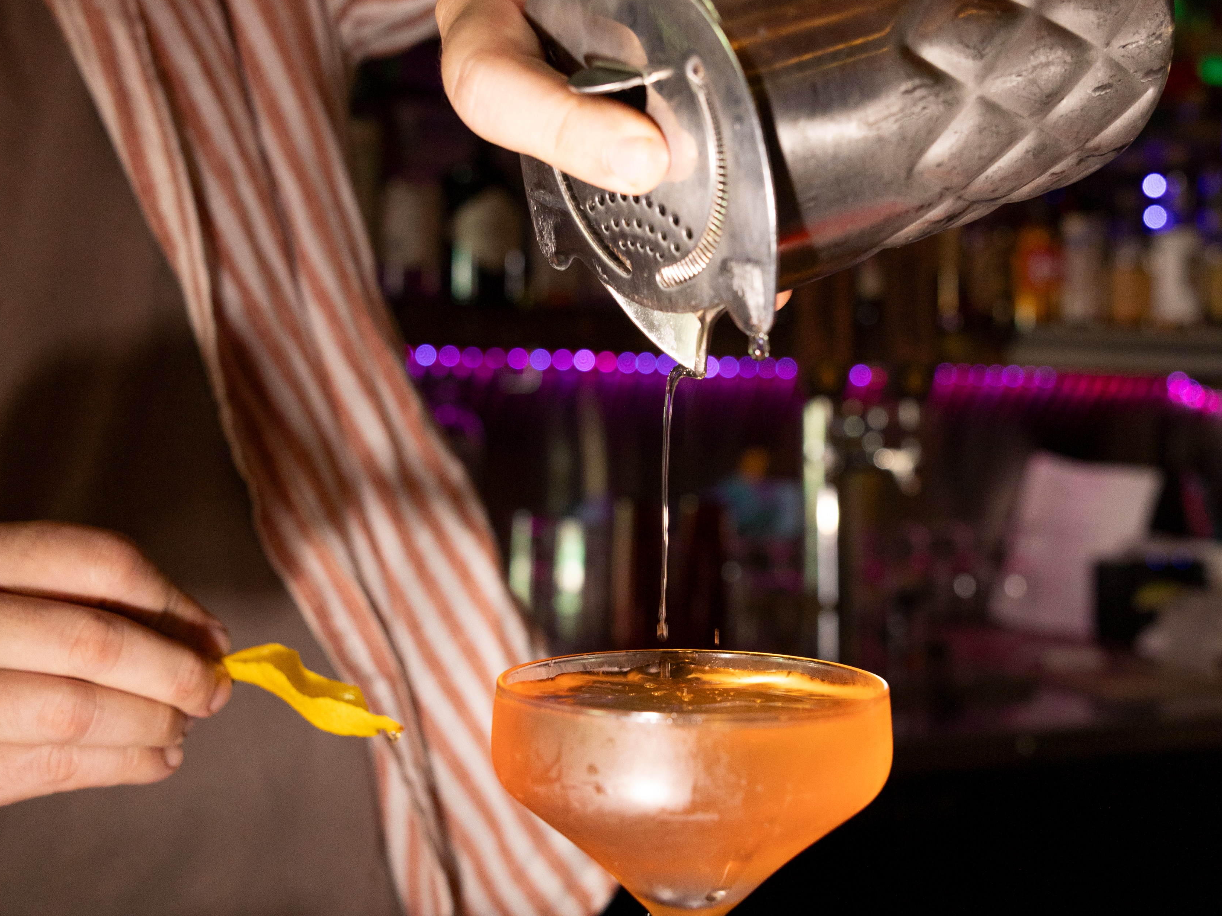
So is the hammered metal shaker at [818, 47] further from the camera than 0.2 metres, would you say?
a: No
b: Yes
b
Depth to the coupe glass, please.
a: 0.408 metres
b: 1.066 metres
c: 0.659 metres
a
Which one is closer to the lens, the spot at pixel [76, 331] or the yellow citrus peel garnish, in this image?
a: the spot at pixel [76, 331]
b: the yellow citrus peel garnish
b
